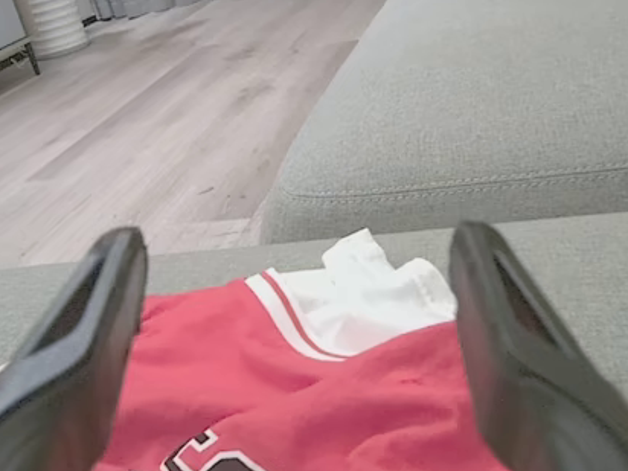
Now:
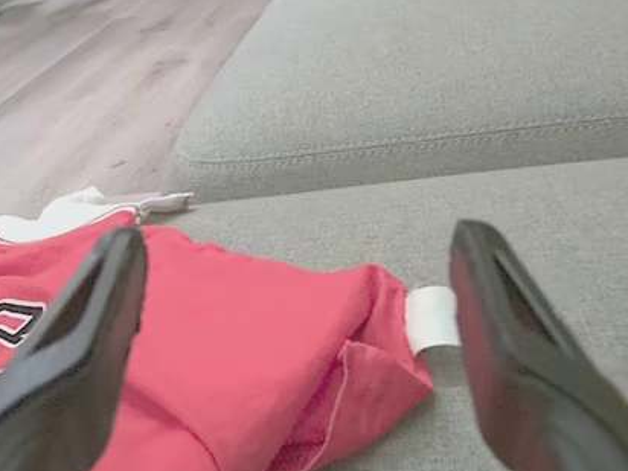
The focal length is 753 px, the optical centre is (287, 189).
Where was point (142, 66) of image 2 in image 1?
[229, 93]
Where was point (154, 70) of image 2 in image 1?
[241, 97]
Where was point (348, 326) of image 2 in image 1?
hidden
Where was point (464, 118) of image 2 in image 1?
[577, 155]
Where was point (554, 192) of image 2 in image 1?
out of view
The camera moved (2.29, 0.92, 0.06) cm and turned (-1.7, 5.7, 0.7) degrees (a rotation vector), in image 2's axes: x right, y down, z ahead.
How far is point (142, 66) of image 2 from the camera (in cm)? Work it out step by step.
Match in image 1: (229, 93)
Lens distortion: small
Corrected for the turn = (229, 93) rotated by (1.7, -5.7, -0.7) degrees = (151, 70)
Shift in x = 151 - 142 = 9 px, too small to triangulate
Depth ~ 214.1 cm
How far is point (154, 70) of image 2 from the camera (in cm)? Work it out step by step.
Match in image 1: (241, 97)
Lens distortion: small
Corrected for the turn = (241, 97) rotated by (1.7, -5.7, -0.7) degrees = (163, 74)
Shift in x = 163 - 154 = 9 px, too small to triangulate
Depth ~ 205.8 cm
